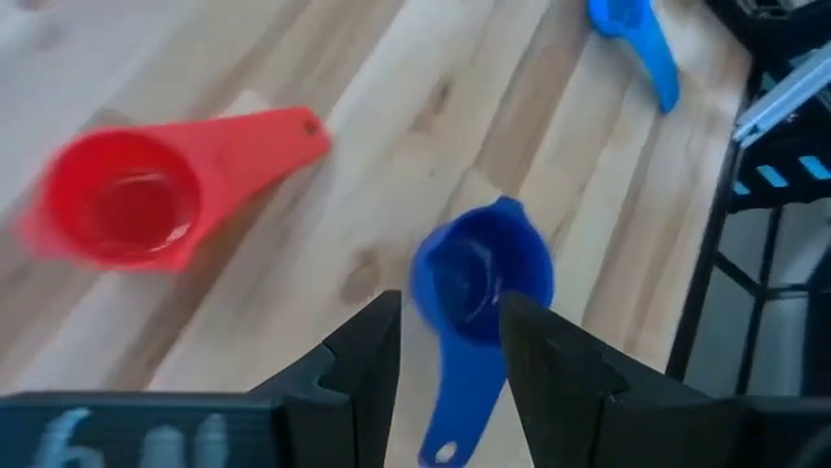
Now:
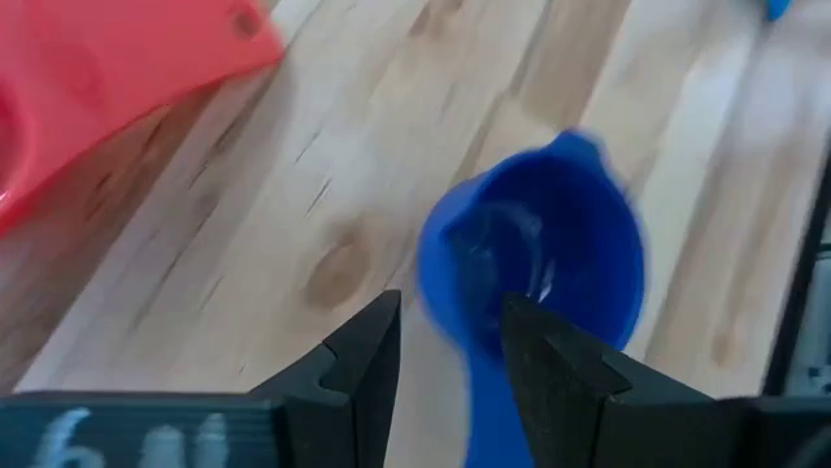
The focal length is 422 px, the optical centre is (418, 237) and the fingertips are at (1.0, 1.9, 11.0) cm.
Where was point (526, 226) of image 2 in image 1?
[483, 255]
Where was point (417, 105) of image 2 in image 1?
[413, 175]
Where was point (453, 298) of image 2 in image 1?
[435, 300]
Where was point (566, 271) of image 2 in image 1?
[509, 283]
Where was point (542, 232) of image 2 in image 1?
[493, 258]
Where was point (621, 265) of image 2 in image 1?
[539, 278]
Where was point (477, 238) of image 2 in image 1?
[450, 261]
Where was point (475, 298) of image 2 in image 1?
[450, 299]
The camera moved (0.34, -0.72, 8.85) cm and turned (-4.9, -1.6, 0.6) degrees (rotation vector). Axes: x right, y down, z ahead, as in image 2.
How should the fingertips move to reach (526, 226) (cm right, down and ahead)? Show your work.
Same point in image 1: (483, 255)
Lens distortion: small
Corrected for the turn = (483, 255) rotated by (4.9, 1.6, -0.6) degrees = (495, 218)
Parallax in x = 495 - 526 = -31 px
Pixels from centre = 495 - 418 = 77 px
Depth = (focal length * move right - pixels from centre * move ahead) / parallax = (422 * 0.34 - 77 * 8.85) / (-31) = (143.48 - 681.45) / (-31) = -537.97 / (-31) = 17.4 cm
Right of the camera = (x - centre x) * depth / focal length = (526 - 418) * 17.4 / 422 = 4.5 cm
Down from the camera = (y - centre y) * depth / focal length = (226 - 237) * 17.4 / 422 = -0.5 cm
Offset = (right, down, depth) - fingertips = (4.5, -0.5, 17.4) - (1.0, 1.9, 11.0) = (3.5, -2.4, 6.4) cm
Between the fingers? no
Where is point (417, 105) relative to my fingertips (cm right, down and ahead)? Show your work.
Same point in image 1: (413, 175)
Lens distortion: small
Corrected for the turn = (413, 175) rotated by (4.9, 1.6, -0.6) degrees = (424, 138)
Parallax in y = 138 - 105 = 33 px
Pixels from centre = 138 - 237 = -99 px
Depth = (focal length * move down - pixels from centre * move ahead) / parallax = (422 * (-0.72) - (-99) * 8.85) / 33 = (-303.84 - (-876.15)) / 33 = 572.31 / 33 = 17.3 cm
Right of the camera = (x - centre x) * depth / focal length = (417 - 418) * 17.3 / 422 = 0.0 cm
Down from the camera = (y - centre y) * depth / focal length = (105 - 237) * 17.3 / 422 = -5.4 cm
Offset = (right, down, depth) - fingertips = (0.0, -5.4, 17.3) - (1.0, 1.9, 11.0) = (-1.0, -7.3, 6.3) cm
Between the fingers? no
